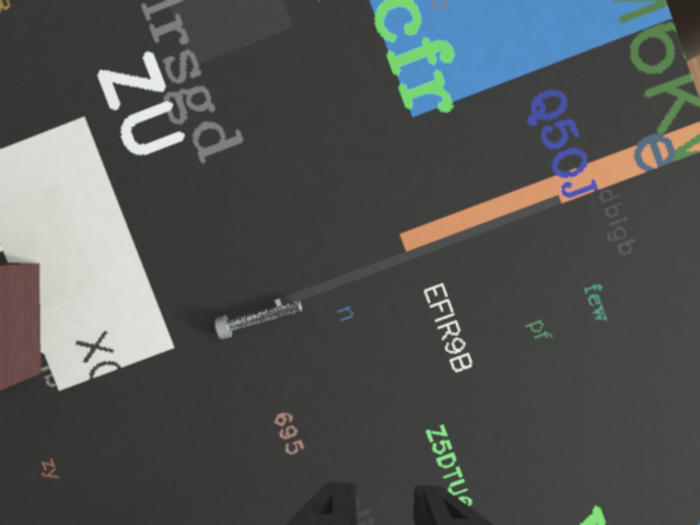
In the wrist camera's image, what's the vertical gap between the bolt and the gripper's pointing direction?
up by 2.4 centimeters
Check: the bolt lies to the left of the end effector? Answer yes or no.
yes
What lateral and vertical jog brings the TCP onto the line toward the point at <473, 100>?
right by 4.6 centimeters, up by 11.6 centimeters
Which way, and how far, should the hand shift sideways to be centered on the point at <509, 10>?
right by 6.0 centimeters
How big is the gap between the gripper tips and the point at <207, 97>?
17.8 centimeters
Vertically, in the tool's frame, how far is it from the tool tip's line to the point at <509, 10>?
up by 15.3 centimeters
